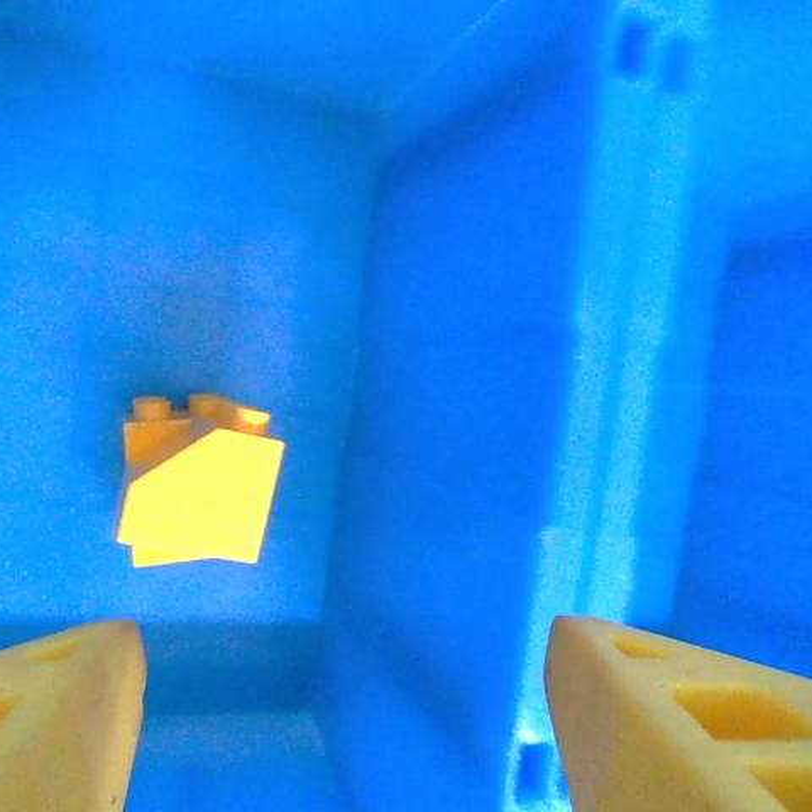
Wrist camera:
distance left right from fingers to the yellow sloped plastic brick at x=200, y=491?
A) left 1.2 inches
B) right 1.2 inches
Answer: A)
Project the fingertip-to-yellow sloped plastic brick at x=200, y=491 vector onto the approach axis: how long is it?
A) 2.2 inches
B) 1.0 inches
C) 1.5 inches
D) 3.3 inches
Answer: A)
